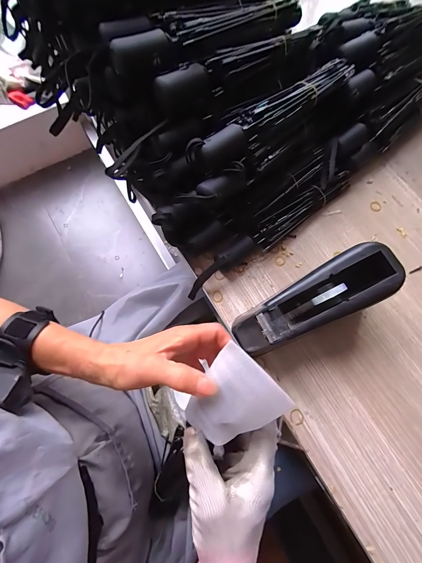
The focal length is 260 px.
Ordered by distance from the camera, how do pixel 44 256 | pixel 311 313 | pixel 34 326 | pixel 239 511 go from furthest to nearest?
pixel 44 256
pixel 311 313
pixel 34 326
pixel 239 511

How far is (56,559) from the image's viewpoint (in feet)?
0.540

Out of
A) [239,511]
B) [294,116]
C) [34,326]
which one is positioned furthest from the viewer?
[294,116]

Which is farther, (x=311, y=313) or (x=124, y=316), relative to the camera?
(x=124, y=316)

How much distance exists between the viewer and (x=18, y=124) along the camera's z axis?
3.197ft

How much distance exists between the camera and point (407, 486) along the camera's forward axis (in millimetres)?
332

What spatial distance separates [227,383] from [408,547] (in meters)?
0.332

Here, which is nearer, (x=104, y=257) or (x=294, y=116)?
(x=294, y=116)

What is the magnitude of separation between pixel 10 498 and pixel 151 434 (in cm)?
23.6

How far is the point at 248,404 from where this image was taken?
0.689 ft

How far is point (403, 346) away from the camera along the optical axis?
1.253ft

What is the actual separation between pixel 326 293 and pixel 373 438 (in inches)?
8.31

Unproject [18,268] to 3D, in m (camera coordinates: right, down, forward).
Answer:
(-0.781, -0.052, 1.065)

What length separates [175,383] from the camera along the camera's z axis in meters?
0.208

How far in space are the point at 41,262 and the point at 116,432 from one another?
1011 mm

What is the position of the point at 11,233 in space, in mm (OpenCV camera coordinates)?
(-841, -203, 1110)

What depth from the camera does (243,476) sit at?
0.719 ft

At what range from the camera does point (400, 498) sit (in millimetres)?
326

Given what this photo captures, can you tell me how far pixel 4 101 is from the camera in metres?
1.023

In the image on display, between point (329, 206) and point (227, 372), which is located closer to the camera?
point (227, 372)

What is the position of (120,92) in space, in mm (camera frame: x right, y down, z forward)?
(-106, -220, 307)

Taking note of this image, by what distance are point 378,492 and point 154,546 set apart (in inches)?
11.44

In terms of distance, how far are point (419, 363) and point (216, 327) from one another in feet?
1.053
